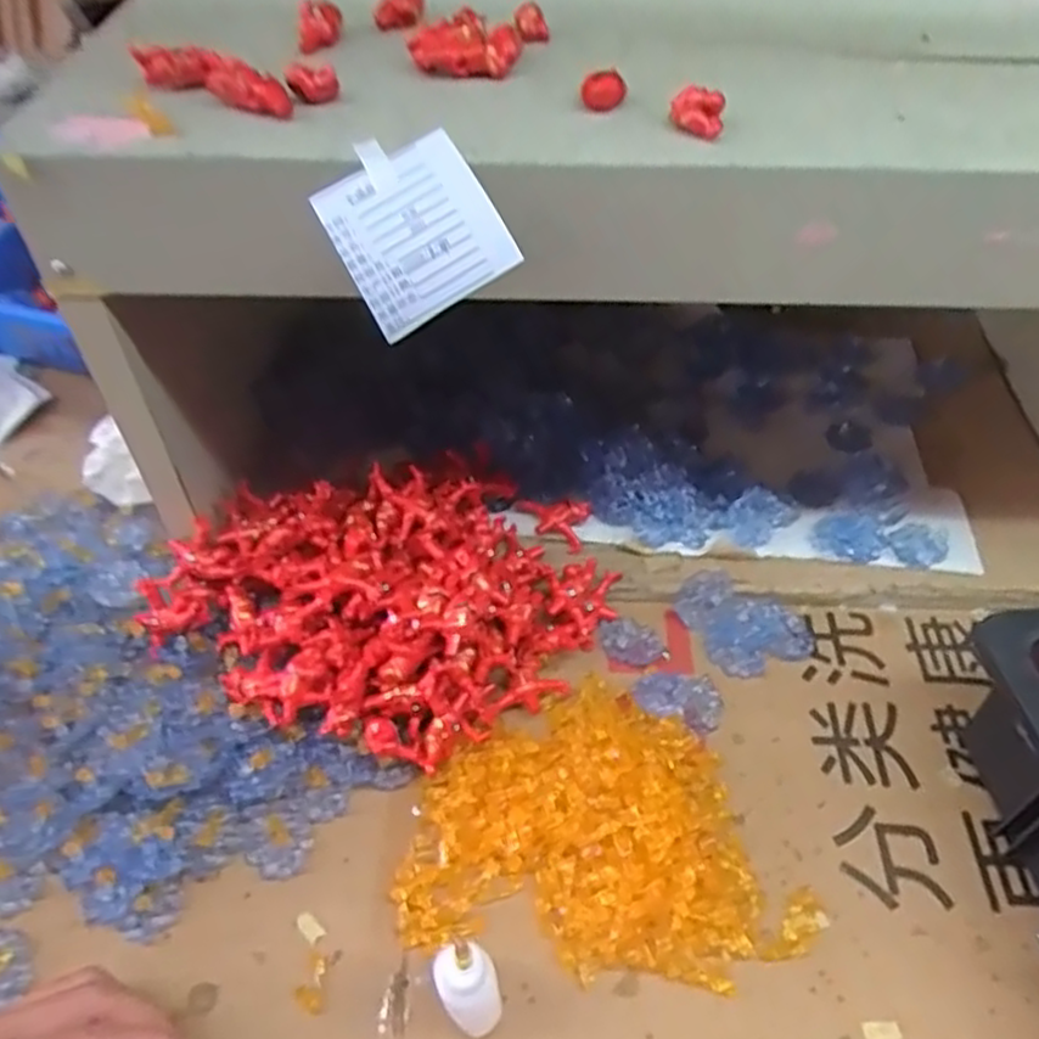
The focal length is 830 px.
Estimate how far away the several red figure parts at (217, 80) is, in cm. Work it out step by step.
Opposite edges: (130, 53), (290, 95)
Real size ≈ 6.7 cm
Apparent size = √((290 − 130)² + (95 − 53)²) = 165 px
Depth = focal length × real size / apparent size = 830 × 6.7 / 165 = 33.7 cm
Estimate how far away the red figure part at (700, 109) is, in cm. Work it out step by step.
Opposite edges: (698, 85), (698, 137)
Real size ≈ 2.0 cm
Apparent size = 137 − 85 = 52 px
Depth = focal length × real size / apparent size = 830 × 2.0 / 52 = 31.9 cm
